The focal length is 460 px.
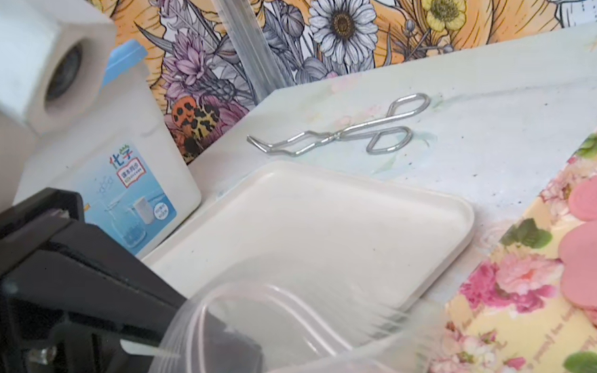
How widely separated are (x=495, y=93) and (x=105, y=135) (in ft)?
1.265

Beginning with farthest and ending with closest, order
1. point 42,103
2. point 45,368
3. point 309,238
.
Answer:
1. point 309,238
2. point 45,368
3. point 42,103

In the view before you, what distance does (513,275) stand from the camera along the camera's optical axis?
0.247m

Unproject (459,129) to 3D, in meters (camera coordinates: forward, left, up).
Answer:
(0.420, -0.147, 0.046)

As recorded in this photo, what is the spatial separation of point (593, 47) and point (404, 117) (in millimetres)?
177

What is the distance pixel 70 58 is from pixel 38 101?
15 mm

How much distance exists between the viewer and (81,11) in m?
0.129

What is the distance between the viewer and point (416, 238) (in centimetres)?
31.5

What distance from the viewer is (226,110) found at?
0.830 m

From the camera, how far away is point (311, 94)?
0.698 meters

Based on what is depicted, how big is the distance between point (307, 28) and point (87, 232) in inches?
25.70

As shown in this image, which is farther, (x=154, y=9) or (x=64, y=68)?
(x=154, y=9)

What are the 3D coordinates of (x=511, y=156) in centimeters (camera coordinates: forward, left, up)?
(35.0, -16.4, 2.0)

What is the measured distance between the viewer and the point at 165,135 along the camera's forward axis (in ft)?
1.716

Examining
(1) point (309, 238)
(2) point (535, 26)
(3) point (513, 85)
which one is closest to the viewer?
(1) point (309, 238)

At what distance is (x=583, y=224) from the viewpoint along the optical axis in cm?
24.8

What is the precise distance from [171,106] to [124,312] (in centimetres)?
66.4

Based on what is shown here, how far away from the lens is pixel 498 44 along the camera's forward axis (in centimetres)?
53.7

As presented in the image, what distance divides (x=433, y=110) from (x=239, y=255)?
0.236m

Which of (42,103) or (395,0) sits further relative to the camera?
(395,0)

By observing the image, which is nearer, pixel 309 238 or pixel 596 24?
pixel 309 238

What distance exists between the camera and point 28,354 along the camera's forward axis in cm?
13.8

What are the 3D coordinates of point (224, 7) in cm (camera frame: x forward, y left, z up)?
(83.5, 12.5, 27.9)
